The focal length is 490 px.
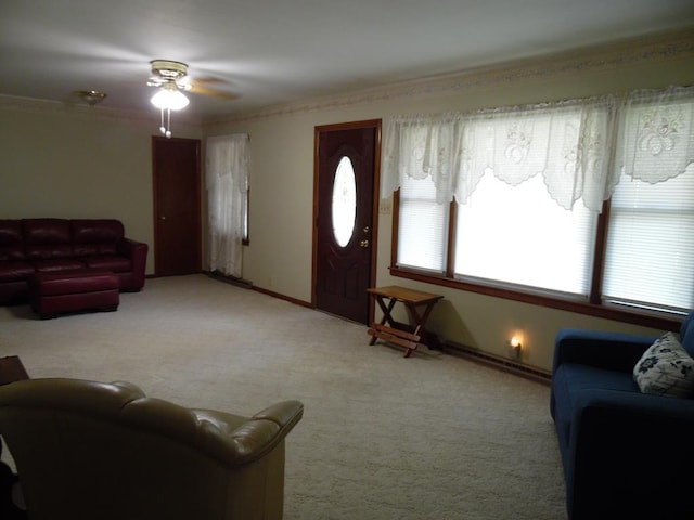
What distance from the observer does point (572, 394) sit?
2.29m

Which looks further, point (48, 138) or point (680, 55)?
point (48, 138)

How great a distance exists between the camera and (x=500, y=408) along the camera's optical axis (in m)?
3.21

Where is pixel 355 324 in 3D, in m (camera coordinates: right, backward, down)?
(0.09, -5.16, 0.68)

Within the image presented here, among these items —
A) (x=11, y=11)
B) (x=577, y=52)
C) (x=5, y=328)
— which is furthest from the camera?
(x=5, y=328)

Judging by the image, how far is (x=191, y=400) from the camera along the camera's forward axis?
3215 millimetres

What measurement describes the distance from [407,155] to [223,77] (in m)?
1.83

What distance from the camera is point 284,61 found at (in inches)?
151

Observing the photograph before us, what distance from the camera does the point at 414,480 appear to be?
2387 millimetres

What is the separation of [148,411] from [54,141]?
635cm

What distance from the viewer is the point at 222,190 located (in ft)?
23.3

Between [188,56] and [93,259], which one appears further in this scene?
[93,259]

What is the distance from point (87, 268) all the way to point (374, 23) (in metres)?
4.70

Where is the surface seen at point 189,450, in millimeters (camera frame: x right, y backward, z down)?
(-420, -1293, 507)

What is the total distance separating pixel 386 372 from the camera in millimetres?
3824

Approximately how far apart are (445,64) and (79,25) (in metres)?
2.57

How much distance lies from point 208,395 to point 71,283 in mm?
2751

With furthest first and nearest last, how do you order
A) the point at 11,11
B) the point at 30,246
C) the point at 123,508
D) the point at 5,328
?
1. the point at 30,246
2. the point at 5,328
3. the point at 11,11
4. the point at 123,508

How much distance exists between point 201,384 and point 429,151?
270cm

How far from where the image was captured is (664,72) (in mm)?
3051

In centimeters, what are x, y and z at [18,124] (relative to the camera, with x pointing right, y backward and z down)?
(-409, -606, -170)

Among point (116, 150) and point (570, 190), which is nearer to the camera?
point (570, 190)

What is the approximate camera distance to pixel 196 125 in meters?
7.48
